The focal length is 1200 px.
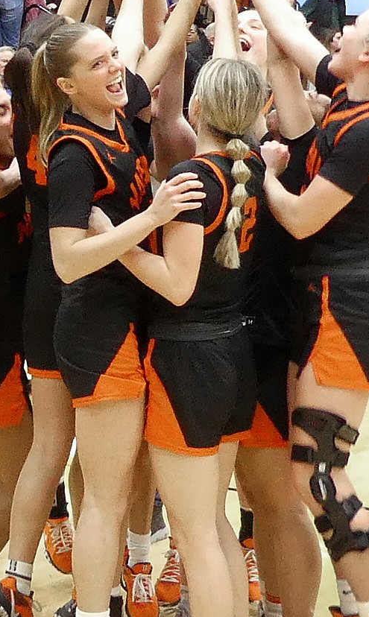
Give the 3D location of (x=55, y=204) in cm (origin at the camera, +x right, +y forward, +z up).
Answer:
(-31, 282, 25)

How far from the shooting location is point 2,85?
3.56 m

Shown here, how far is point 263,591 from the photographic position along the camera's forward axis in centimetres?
335

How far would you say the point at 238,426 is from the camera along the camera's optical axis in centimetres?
297

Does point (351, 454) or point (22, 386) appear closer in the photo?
point (22, 386)

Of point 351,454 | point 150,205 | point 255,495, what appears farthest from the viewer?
point 351,454

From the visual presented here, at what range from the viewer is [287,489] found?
3162mm

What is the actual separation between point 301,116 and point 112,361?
84 centimetres

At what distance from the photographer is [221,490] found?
9.80 feet

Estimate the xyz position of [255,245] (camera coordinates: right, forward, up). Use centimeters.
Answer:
(18, 300, 16)

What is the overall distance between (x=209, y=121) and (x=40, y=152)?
1.45ft

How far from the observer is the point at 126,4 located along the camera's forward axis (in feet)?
11.0

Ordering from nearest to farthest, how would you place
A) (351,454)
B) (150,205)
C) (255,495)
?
(150,205) < (255,495) < (351,454)

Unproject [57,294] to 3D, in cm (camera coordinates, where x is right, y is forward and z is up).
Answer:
(-34, 323, 4)

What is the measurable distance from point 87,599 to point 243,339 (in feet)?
2.45

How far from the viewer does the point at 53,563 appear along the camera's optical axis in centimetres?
392

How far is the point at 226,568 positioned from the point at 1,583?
0.71m

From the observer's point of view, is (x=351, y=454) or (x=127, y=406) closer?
(x=127, y=406)

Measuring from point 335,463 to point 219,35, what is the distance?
1.15 metres

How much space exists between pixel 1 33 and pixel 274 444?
9439 mm

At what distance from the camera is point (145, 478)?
364 cm

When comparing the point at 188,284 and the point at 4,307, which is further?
the point at 4,307

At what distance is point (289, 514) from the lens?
3.14 m
